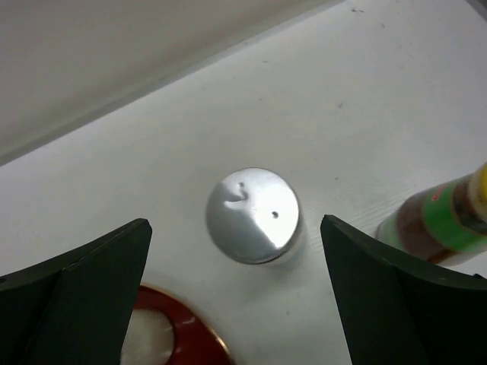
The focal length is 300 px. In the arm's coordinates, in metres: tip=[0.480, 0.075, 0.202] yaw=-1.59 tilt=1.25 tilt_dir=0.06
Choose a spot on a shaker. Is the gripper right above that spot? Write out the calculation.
Shaker: at (253, 215)
Where the gripper would land: (247, 233)
Gap right in the image ≈ 0.004 m
Gap up in the image ≈ 0.010 m
Image right, in the arm's axes = (cos(yaw), sin(yaw)) = (cos(-1.59), sin(-1.59)) = (-0.019, -1.000)
Image up, in the arm's axes = (-sin(yaw), cos(yaw)) = (1.000, -0.019)
Move = gap right * image right + gap up * image up = 0.004 * (-0.019, -1.000) + 0.010 * (1.000, -0.019) = (0.010, -0.004) m
Target = tip + move = (0.480, 0.075) + (0.010, -0.004) = (0.490, 0.071) m
Length of the move = sqrt(0.010^2 + (-0.004)^2) = 0.011 m
Lined up (within 0.02 m)? 0.011 < 0.02, so yes
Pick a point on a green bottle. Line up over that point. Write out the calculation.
Green bottle: at (437, 224)
Where the gripper would land: (247, 233)
Gap right in the image ≈ 0.104 m
Gap up in the image ≈ 0.000 m
Image right, in the arm's axes = (cos(yaw), sin(yaw)) = (cos(-1.59), sin(-1.59)) = (-0.019, -1.000)
Image up, in the arm's axes = (-sin(yaw), cos(yaw)) = (1.000, -0.019)
Move = gap right * image right + gap up * image up = 0.104 * (-0.019, -1.000) + 0.000 * (1.000, -0.019) = (-0.002, -0.104) m
Target = tip + move = (0.480, 0.075) + (-0.002, -0.104) = (0.478, -0.029) m
Length of the move = sqrt((-0.002)^2 + (-0.104)^2) = 0.104 m
Lined up already (within 0.02 m)? 0.104 >= 0.02, so no
